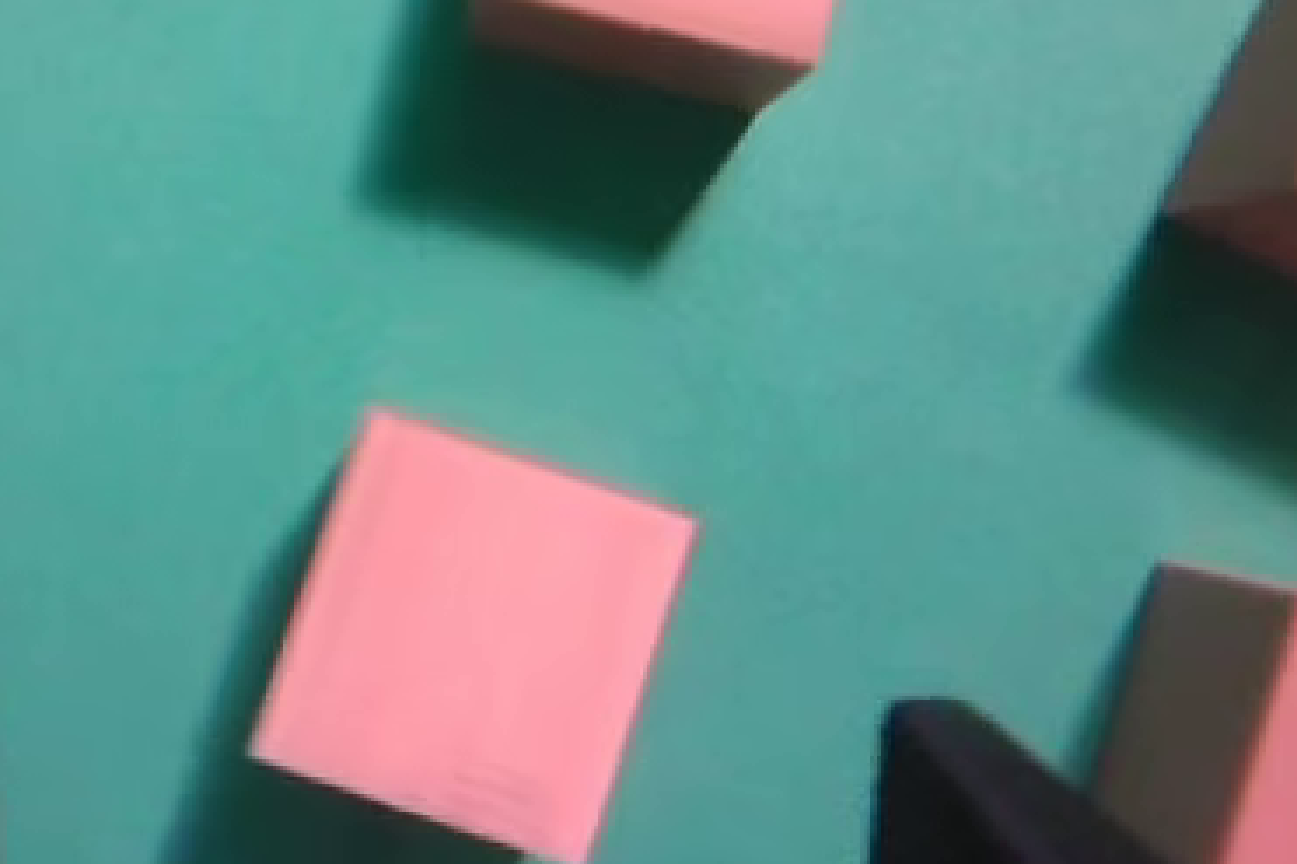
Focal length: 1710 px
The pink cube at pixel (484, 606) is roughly 3.1 cm across.
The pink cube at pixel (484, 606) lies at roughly 15.1 cm from the camera.
